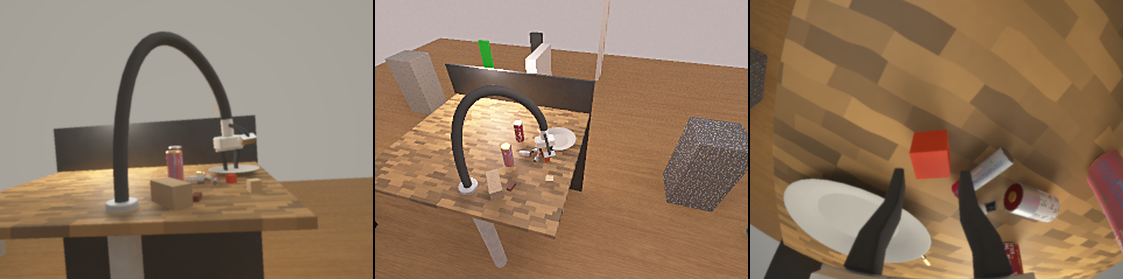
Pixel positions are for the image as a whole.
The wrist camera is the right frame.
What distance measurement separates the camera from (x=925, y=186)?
218mm

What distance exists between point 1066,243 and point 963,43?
39.6 cm

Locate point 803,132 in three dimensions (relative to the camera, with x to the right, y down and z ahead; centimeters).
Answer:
(-13.6, -0.7, 18.3)

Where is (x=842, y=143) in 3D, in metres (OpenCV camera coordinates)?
(-0.091, 0.004, 0.189)

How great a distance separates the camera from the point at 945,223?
260 mm

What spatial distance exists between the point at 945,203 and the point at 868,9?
0.208 metres

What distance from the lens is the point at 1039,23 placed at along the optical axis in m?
0.120

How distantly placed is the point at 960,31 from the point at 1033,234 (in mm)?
304

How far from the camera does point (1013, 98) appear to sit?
0.510ft

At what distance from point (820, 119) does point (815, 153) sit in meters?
0.047

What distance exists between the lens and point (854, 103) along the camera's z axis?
0.164m

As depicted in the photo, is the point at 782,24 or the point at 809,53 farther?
the point at 782,24

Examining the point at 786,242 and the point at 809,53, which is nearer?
the point at 809,53

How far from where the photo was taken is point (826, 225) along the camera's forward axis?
0.281 m

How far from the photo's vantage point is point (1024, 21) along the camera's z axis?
4.74 inches

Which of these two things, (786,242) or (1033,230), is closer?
(1033,230)

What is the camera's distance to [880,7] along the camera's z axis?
11.9 centimetres
